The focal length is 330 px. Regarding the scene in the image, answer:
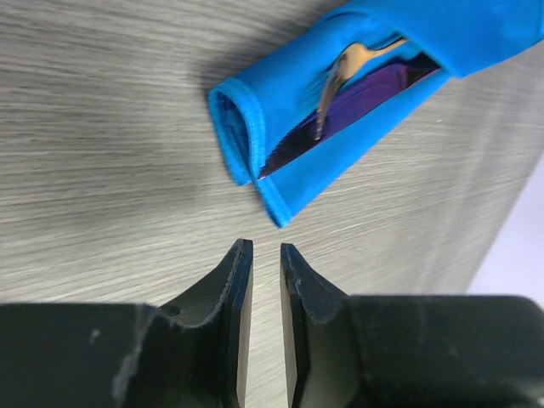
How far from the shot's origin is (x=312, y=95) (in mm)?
156

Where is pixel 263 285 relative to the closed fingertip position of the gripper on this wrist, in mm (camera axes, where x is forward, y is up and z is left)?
(80, -36, 3)

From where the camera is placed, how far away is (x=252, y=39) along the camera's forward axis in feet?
0.467

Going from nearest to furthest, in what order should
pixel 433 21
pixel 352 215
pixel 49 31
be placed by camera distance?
1. pixel 49 31
2. pixel 433 21
3. pixel 352 215

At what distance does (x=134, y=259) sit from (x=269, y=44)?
0.382 ft

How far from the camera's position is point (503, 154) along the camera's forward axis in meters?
0.422

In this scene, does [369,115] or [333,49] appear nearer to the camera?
[333,49]

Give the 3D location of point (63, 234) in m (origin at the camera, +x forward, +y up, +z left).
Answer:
(0.131, -0.011, 0.083)

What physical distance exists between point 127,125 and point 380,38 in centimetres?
13.1

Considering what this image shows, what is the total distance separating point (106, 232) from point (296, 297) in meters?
0.097

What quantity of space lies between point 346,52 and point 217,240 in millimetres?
116

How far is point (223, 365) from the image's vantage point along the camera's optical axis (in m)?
0.064

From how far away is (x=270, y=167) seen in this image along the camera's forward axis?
16.4 centimetres

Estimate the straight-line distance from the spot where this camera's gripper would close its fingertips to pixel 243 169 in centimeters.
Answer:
4.0

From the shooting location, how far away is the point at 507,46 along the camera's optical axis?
23.5 cm

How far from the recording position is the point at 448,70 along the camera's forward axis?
0.219 m

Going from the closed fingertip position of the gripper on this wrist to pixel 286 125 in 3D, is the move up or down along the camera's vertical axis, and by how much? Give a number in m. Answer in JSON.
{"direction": "up", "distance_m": 0.055}

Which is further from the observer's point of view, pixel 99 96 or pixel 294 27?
pixel 294 27

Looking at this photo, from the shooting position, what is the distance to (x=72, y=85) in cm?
11.0

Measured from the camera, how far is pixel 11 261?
12.3 cm

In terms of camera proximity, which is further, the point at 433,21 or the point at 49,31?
the point at 433,21

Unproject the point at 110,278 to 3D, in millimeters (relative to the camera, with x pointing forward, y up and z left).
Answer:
(153, -33, 75)

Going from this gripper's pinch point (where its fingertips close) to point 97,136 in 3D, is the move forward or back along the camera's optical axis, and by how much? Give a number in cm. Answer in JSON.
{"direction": "back", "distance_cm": 2.7}

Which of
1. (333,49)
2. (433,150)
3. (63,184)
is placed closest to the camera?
(63,184)

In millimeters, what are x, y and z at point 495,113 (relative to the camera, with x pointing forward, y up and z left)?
(346, 97, -234)
